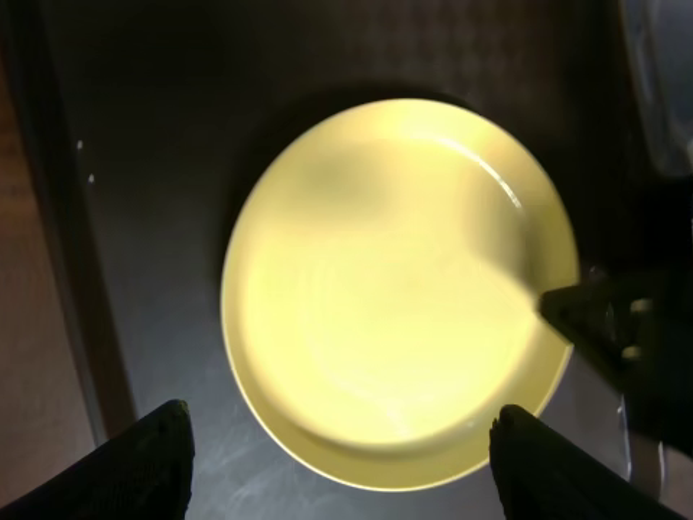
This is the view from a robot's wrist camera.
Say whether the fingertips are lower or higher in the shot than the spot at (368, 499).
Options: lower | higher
higher
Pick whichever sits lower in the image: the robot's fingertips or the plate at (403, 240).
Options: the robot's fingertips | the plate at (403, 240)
the robot's fingertips
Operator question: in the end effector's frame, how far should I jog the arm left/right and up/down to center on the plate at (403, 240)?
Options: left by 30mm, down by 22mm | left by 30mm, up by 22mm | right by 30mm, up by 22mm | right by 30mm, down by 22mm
right by 30mm, down by 22mm
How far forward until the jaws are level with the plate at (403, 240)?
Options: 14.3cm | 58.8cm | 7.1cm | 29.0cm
14.3cm
